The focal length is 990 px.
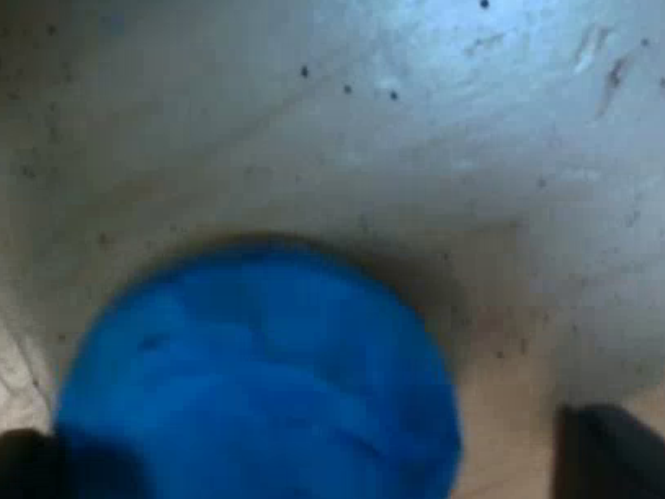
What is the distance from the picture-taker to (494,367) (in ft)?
0.444

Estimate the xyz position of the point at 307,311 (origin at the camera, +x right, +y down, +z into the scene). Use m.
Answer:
(-0.003, 0.007, 0.113)

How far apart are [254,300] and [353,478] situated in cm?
2.3

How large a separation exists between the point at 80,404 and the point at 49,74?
3.9 cm

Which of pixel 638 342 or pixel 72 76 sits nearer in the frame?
pixel 72 76

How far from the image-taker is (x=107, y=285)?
0.413 ft

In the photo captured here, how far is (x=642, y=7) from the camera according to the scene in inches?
4.68

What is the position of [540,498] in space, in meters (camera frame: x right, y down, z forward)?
(0.030, 0.036, 0.144)

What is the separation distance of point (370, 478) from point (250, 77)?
0.048m

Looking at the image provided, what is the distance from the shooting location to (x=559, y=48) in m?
0.120

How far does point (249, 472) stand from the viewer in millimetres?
102

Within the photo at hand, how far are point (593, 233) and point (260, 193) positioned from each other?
4.3cm

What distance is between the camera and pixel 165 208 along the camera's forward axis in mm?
123

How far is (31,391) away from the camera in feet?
0.428

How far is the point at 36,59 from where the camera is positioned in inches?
4.51

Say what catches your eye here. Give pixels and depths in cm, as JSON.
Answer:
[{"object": "blue tamper", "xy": [252, 386], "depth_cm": 10.9}]

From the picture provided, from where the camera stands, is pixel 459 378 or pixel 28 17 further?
pixel 459 378
